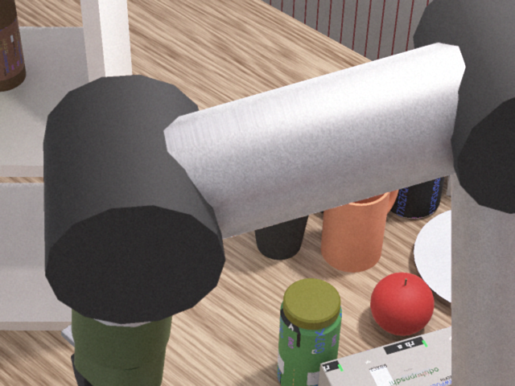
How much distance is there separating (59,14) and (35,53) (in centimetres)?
49.1

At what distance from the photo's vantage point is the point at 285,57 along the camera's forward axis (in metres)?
1.682

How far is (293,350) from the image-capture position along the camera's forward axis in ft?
3.995

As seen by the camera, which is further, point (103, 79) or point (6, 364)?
point (6, 364)

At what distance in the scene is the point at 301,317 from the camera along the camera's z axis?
1.183 metres

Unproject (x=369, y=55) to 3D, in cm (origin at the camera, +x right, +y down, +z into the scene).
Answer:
(18.9, -23.1, 198.9)

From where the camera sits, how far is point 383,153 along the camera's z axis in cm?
61.0

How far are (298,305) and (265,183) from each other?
0.597 meters

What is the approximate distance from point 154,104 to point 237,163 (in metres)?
0.062

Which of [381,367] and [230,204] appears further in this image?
[381,367]

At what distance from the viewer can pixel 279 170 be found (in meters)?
0.609

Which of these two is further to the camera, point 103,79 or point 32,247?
point 32,247

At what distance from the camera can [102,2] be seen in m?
1.042

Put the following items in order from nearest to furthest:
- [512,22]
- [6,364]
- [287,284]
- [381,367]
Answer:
[512,22], [381,367], [6,364], [287,284]

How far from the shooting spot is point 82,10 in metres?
1.017

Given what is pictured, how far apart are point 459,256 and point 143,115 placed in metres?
0.224

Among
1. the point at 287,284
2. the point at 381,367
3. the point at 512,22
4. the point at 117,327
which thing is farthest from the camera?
the point at 287,284

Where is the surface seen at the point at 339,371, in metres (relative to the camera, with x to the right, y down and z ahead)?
(0.084, 0.183, 1.211)

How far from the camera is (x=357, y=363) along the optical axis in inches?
47.99

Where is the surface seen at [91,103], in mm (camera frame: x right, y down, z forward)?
(-89, -48, 634)

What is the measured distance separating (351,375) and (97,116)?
0.651 meters

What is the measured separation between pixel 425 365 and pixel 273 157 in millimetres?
662

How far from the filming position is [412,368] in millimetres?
1215
